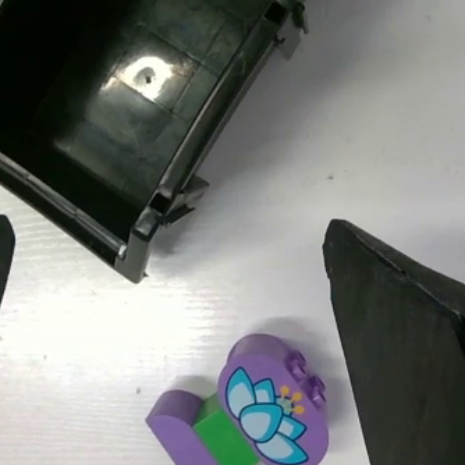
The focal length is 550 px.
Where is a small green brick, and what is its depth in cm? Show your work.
Location: (222, 437)
Edge pixels: (208, 448), (237, 428)
Apparent span = sqrt((237 - 208)^2 + (448 - 428)^2) = 35 px
Physical span ≈ 1.8 cm
Depth = focal length * physical span / apparent span = 550 * 1.8 / 35 = 28.3 cm
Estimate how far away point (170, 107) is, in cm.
30.3
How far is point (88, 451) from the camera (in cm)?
31.9
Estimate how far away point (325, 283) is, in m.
0.289
